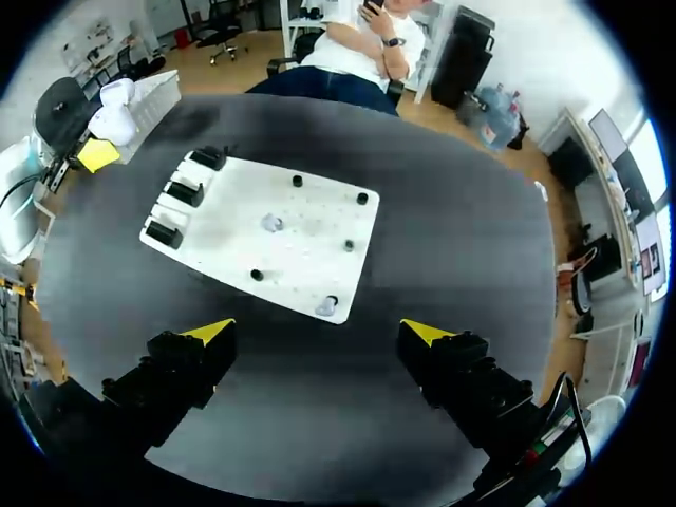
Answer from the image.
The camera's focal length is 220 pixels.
how about the surface at 214,172, is it farther than 20 cm from the camera
Write 1 for yes and 0 for no. 1
What's the distance to the surface at 132,241 from the camera position? Round it. Reply in plain English. 24 cm.
camera to the surface at 210,144 distance pls
Round it. Reply in plain English. Looks like 30 cm.
Say how far the surface at 132,241 is from the surface at 210,144. Round it. Reply in plain English. Close to 20 cm.
Camera-to-surface at 364,363 range? Round it. Reply in plain English. Somewhere near 20 cm.
The surface at 227,154 or the surface at 245,286: which one is farther away from the camera? Reply in plain English. The surface at 227,154 is deeper.
